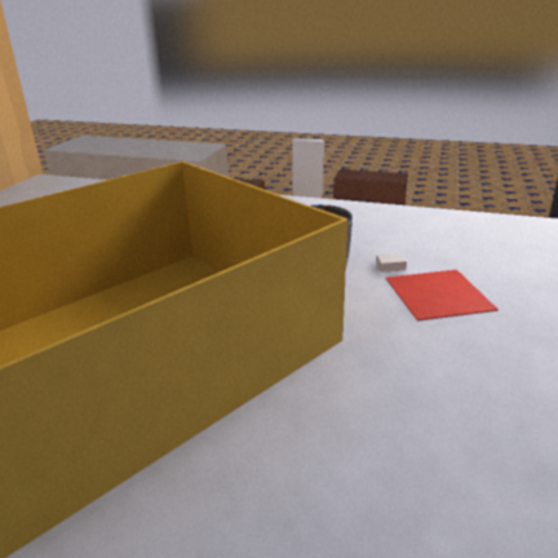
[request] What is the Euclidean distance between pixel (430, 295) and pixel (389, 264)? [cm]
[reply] 8 cm.
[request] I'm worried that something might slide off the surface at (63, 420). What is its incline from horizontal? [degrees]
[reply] 90°.
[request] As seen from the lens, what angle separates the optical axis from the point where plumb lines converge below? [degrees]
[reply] 60°.
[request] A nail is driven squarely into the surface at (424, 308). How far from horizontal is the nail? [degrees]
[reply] 90°.
